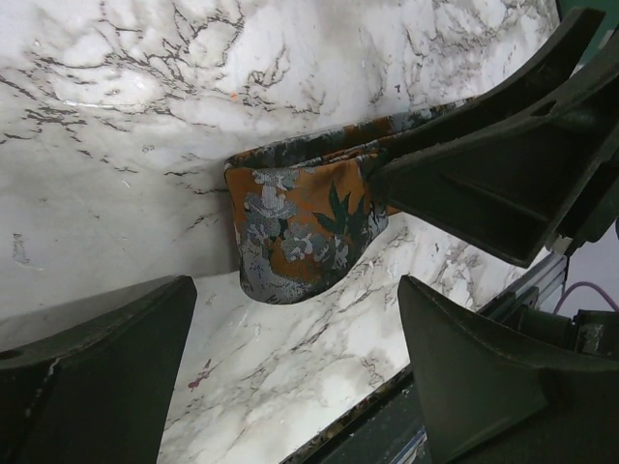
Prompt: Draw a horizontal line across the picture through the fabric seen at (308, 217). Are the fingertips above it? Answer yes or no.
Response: no

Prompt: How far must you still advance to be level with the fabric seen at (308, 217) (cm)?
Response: 1.6 centimetres

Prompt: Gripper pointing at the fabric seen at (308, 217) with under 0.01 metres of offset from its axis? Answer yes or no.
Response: no

